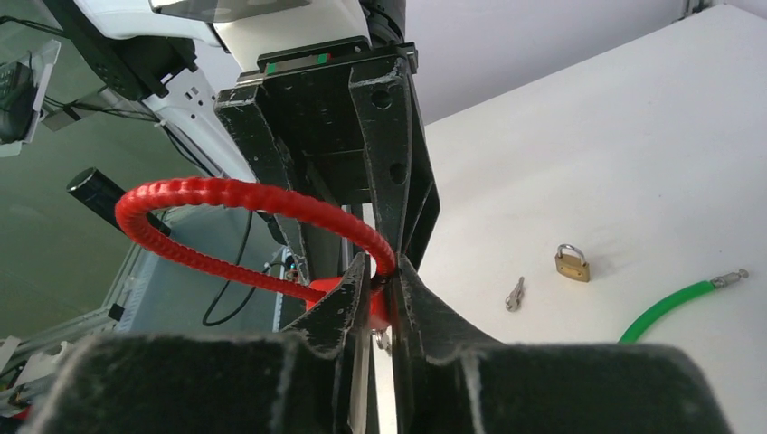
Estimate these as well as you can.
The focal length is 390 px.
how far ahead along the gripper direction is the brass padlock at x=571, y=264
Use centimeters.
15.5 cm

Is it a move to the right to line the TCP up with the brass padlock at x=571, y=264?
yes

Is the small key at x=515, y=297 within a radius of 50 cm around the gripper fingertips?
yes

